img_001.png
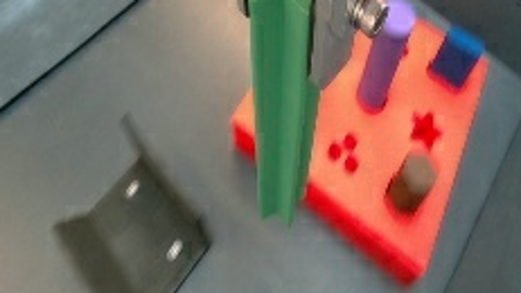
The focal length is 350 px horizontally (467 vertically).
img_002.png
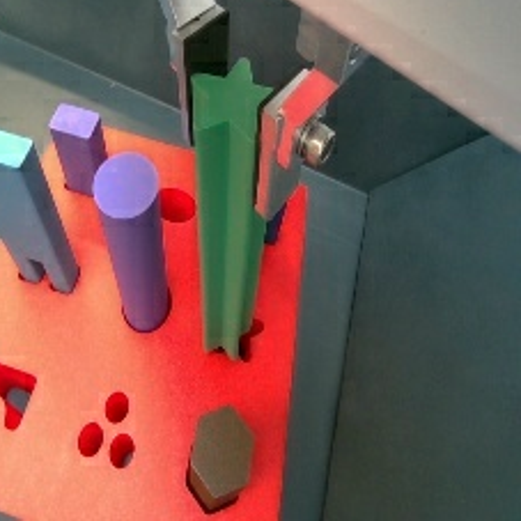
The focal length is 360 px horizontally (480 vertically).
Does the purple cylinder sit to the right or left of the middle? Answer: left
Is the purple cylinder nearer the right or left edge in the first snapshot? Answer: right
